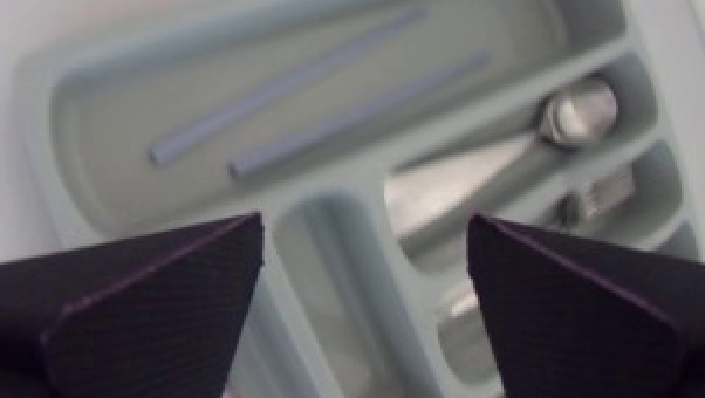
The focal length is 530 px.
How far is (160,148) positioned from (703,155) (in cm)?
49.2

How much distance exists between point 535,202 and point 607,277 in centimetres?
24.2

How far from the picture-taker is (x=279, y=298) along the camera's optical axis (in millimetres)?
204

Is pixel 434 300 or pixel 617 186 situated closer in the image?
pixel 434 300

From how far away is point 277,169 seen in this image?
0.796 ft

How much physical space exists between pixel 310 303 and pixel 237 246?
0.457 ft

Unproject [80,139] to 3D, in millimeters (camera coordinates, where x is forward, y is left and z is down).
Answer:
(208, 117, -21)

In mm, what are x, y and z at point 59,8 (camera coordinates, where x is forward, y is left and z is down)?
(204, 134, -80)

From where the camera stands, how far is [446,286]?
235 millimetres

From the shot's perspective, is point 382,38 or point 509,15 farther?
point 509,15

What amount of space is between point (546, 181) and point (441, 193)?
0.067m

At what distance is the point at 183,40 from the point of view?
0.206 meters

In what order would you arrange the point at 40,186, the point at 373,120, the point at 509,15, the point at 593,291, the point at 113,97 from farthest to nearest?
1. the point at 509,15
2. the point at 373,120
3. the point at 113,97
4. the point at 40,186
5. the point at 593,291

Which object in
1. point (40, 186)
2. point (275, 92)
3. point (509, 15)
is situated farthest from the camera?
point (509, 15)

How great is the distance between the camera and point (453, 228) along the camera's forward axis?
0.279 m

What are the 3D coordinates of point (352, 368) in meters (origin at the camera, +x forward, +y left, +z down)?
(0.243, 0.000, 0.081)

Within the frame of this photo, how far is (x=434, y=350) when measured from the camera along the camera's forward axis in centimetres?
22.7

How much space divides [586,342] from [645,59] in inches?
12.22

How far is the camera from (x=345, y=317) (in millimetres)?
241

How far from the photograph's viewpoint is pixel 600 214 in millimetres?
335

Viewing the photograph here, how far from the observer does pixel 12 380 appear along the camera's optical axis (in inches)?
1.88

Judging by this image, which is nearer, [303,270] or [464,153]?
[303,270]

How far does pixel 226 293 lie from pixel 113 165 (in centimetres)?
14.1
